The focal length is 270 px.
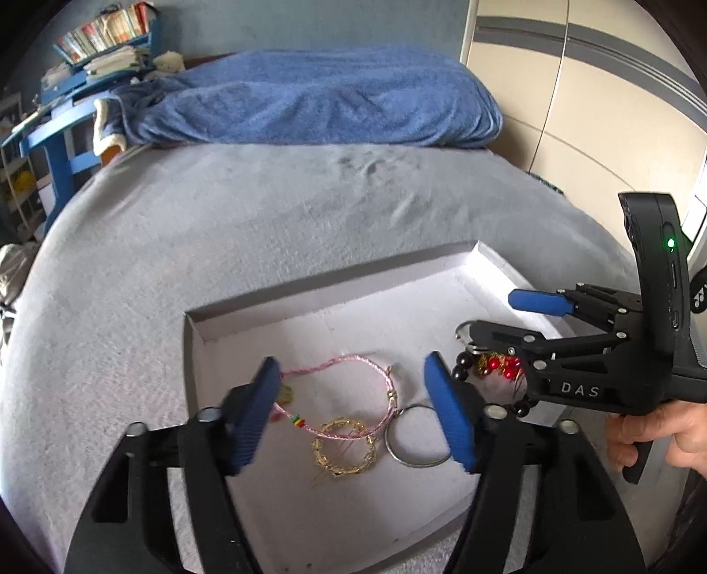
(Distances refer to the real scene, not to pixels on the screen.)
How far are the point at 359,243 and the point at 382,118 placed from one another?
0.625 m

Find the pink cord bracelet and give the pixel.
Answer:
[354,388]

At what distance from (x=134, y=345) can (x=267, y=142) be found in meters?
0.666

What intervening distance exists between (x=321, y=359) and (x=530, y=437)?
153 millimetres

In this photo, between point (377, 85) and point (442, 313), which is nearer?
point (442, 313)

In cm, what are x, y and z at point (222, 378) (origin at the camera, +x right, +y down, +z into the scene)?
(-9.2, 6.1, 16.9)

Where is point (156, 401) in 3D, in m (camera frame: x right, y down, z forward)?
(-0.142, 0.078, 0.146)

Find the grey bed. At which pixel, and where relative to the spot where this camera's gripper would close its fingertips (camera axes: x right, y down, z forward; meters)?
(265,221), offset (-0.112, -0.125, 0.194)

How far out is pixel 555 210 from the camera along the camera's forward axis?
533 millimetres

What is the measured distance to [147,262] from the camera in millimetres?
244

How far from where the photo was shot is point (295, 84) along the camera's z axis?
63.0 centimetres

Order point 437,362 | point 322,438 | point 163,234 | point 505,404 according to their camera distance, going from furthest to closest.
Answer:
point 163,234
point 505,404
point 322,438
point 437,362

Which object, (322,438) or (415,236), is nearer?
(322,438)

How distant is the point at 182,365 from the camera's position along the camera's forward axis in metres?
0.134

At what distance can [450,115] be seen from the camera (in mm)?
702

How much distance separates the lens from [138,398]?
14.3cm

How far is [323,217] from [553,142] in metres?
1.420

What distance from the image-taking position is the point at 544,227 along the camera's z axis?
44.3cm

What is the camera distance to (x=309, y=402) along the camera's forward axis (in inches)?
6.60
